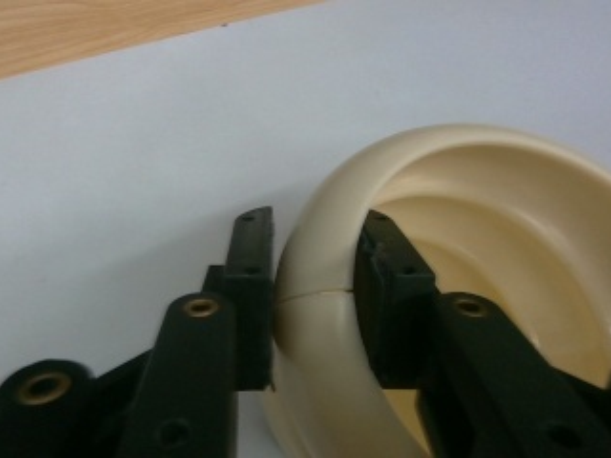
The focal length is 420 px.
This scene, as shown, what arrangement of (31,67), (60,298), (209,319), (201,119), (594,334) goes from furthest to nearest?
(31,67) > (201,119) > (60,298) > (594,334) > (209,319)

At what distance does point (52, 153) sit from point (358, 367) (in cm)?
18.3

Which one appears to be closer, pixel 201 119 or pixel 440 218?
pixel 440 218

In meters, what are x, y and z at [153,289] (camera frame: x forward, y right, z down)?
(0.170, -0.064, 0.025)

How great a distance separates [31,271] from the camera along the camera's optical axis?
0.164m

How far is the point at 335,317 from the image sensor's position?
0.079 meters

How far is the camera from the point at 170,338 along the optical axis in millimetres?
63

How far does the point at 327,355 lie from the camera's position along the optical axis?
75 millimetres

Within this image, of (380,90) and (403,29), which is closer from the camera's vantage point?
(380,90)

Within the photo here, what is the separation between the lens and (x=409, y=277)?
0.075m

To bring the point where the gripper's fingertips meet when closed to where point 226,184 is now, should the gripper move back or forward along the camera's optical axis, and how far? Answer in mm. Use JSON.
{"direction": "forward", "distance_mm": 83}

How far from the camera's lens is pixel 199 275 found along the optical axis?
17.6 cm

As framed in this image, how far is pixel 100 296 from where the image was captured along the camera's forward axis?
16.5 cm

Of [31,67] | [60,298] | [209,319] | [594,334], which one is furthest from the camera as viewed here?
[31,67]

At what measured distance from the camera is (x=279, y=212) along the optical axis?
0.195 metres

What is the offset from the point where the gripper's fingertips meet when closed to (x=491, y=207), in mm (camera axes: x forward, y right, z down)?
(1, 49, -14)

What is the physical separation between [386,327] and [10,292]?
0.522ft

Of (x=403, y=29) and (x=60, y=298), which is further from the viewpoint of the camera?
(x=403, y=29)

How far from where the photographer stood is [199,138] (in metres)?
0.205

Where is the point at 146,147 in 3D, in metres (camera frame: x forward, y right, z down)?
(0.198, -0.078, -0.040)

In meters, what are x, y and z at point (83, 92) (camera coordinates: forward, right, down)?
(0.205, -0.115, -0.071)

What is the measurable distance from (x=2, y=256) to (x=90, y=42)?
151mm

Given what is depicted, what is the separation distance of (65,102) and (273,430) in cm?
18.5

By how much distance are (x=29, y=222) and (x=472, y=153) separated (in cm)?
17.7

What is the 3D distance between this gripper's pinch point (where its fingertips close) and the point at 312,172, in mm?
100

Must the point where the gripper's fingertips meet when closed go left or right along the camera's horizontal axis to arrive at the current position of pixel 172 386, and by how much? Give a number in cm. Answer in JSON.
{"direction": "left", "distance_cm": 1.8}
